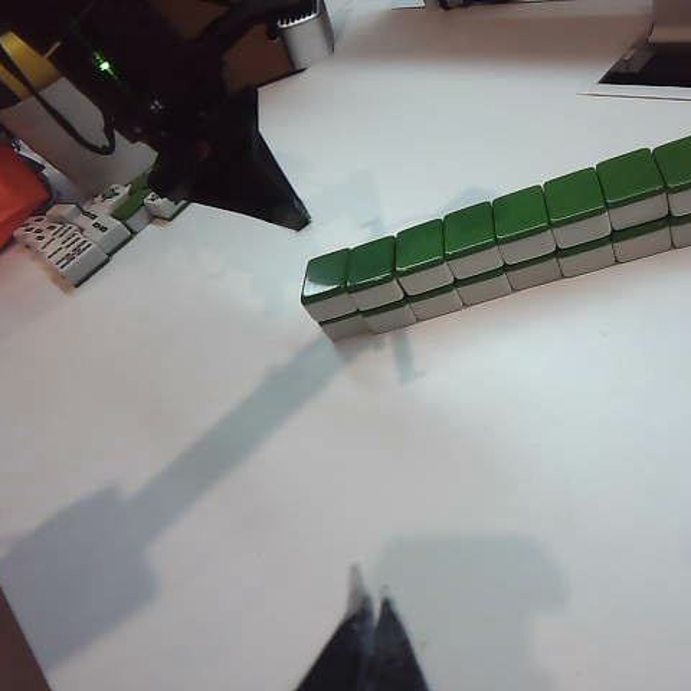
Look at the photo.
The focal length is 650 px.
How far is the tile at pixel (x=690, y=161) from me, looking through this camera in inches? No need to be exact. 15 inches
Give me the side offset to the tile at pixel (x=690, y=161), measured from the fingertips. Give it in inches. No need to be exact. 6 inches right
